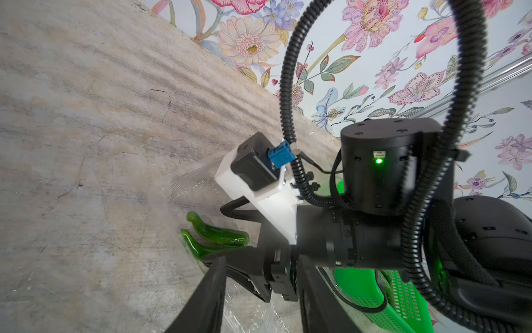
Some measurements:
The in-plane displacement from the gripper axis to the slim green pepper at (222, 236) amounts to 5 cm to the left and 9 cm down.
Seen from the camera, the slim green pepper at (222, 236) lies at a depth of 23 cm.
